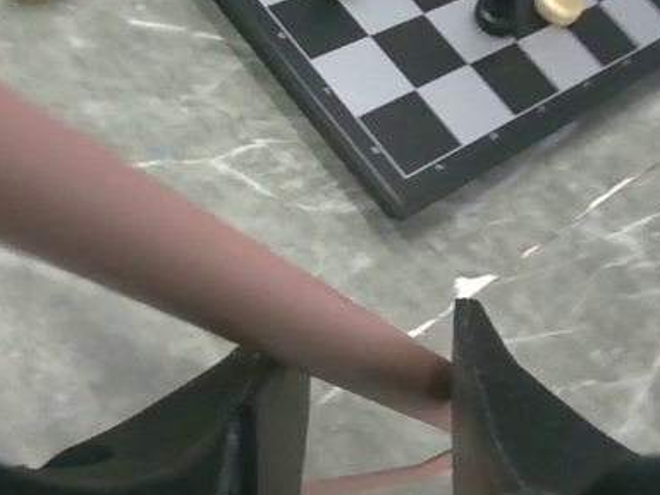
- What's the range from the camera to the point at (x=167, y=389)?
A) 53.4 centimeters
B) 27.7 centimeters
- B
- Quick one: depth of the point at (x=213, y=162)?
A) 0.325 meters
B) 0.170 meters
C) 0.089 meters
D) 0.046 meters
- A
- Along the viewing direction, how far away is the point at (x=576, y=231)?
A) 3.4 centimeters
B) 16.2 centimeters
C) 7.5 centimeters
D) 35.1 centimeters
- D
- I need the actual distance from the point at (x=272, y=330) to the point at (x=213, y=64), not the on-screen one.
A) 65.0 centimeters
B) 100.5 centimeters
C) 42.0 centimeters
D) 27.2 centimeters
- D
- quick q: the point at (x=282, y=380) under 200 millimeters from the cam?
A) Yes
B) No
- A
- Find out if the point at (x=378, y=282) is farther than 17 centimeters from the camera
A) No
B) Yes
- B
